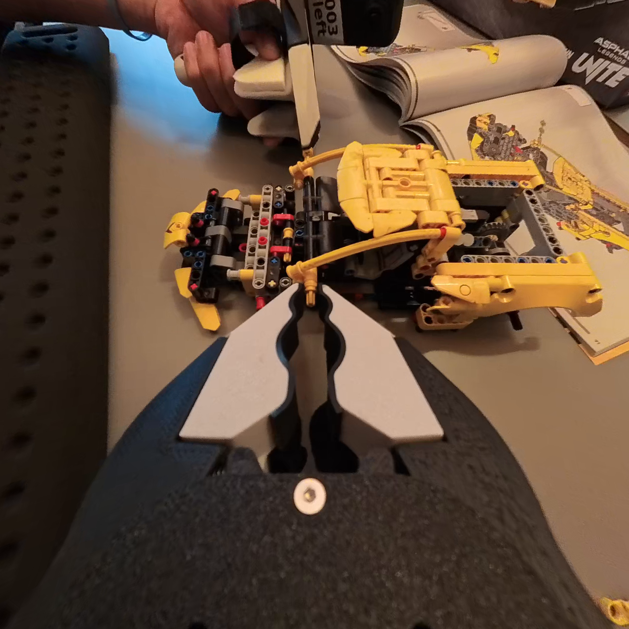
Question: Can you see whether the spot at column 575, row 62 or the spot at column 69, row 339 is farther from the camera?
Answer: the spot at column 575, row 62

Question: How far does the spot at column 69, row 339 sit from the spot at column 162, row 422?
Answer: around 130 mm

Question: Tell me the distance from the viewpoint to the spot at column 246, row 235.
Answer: around 192 mm

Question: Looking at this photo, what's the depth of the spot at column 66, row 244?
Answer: around 173 mm

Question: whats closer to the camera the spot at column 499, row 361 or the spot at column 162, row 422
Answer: the spot at column 162, row 422

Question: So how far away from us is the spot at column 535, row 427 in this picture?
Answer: around 154 mm

